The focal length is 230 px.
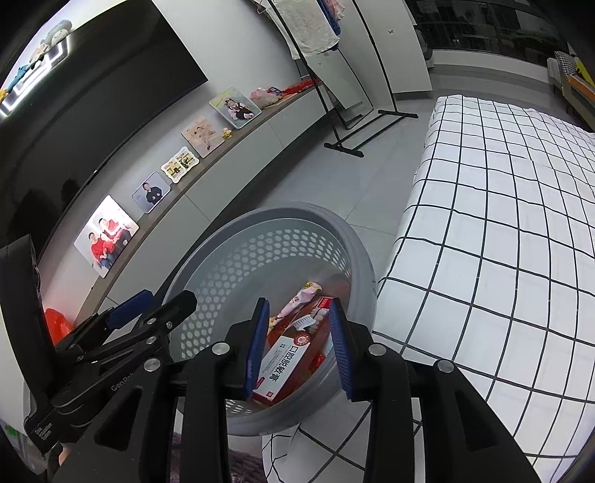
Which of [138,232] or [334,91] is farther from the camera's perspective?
[334,91]

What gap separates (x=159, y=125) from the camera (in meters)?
0.875

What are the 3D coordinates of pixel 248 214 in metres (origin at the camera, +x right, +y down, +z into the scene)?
(-0.068, -0.037, 0.309)

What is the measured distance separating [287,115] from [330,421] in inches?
48.96

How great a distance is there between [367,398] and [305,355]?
247 mm

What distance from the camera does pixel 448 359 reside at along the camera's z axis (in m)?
0.117

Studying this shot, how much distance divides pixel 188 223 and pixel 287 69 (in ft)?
4.128

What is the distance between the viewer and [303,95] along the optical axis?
110.8 centimetres

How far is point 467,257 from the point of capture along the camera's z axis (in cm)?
15.6

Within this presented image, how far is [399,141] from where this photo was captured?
1096 millimetres

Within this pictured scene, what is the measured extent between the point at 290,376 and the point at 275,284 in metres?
0.159

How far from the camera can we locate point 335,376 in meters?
0.133

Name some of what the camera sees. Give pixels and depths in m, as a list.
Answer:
- packet (301, 298): 0.366 m

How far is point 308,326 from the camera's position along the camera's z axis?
334mm

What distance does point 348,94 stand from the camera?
1.425 meters

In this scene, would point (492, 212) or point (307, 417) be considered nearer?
point (307, 417)

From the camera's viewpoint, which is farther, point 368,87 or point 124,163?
point 368,87

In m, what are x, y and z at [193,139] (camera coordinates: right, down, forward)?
(-0.506, -0.502, 0.958)
